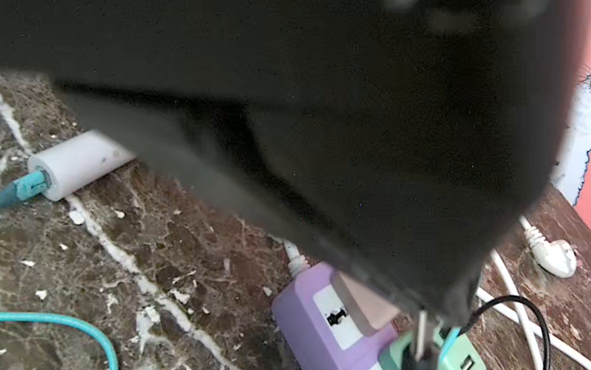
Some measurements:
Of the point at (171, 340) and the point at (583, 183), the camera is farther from the point at (583, 183).
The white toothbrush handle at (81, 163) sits 11.0 in from the camera.
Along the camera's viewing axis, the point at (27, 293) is 10.1 in out.
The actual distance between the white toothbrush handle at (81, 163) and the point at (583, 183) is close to 21.4 in.
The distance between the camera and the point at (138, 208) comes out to 11.9 in.
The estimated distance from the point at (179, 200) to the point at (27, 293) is 3.5 in.
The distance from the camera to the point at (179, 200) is 12.4 in.
